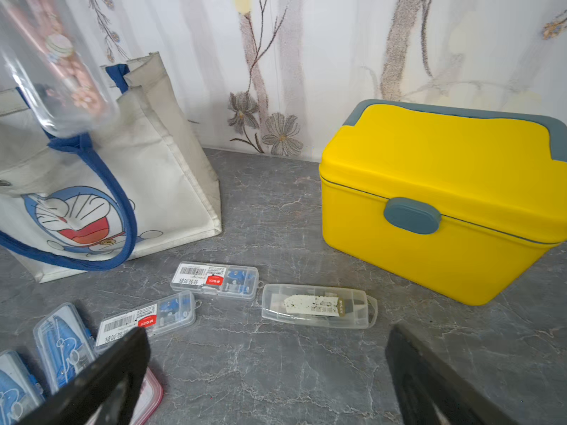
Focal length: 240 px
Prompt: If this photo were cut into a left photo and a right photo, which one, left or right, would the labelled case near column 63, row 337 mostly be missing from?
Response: Right.

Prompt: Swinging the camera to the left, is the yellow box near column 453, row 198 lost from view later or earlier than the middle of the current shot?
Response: Earlier.

